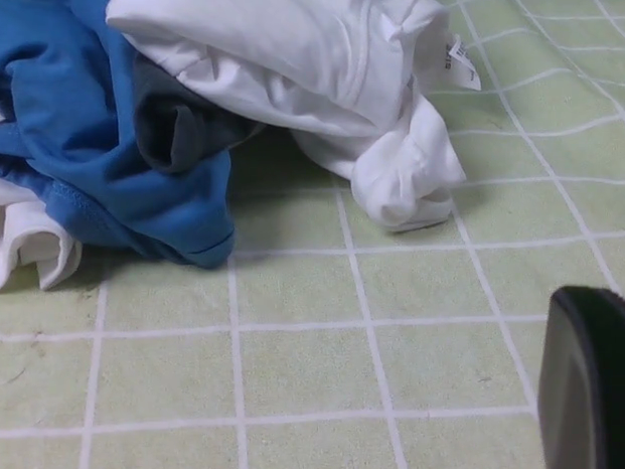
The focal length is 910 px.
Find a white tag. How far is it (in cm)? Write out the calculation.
Location: (459, 67)
Endpoints: (446, 42), (469, 89)
Span in pixels = sqrt((469 - 446)^2 + (89 - 42)^2) = 52 px
Actual span: about 2.5 cm
Distance = focal length * actual span / span in pixels = 910 * 2.5 / 52 = 43.8 cm
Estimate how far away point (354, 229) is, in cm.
37.7
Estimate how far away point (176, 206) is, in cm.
33.7
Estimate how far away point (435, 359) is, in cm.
32.1
